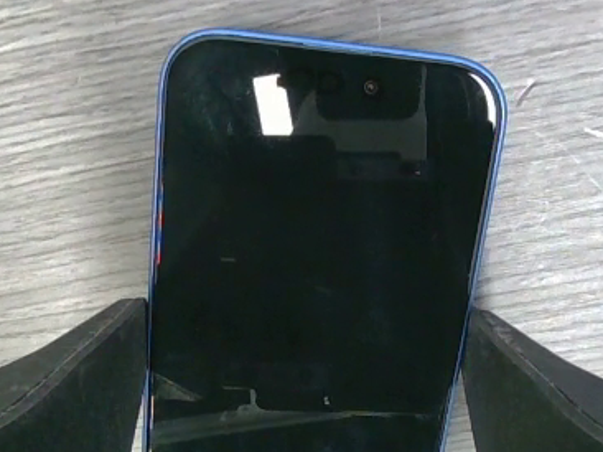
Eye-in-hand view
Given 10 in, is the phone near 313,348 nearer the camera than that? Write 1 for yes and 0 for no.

1

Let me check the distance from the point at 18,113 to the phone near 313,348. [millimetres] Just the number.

87

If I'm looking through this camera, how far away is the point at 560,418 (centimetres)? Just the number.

9

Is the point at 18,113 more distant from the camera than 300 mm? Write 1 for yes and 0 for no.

0

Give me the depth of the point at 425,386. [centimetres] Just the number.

14

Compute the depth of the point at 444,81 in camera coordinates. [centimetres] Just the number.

13

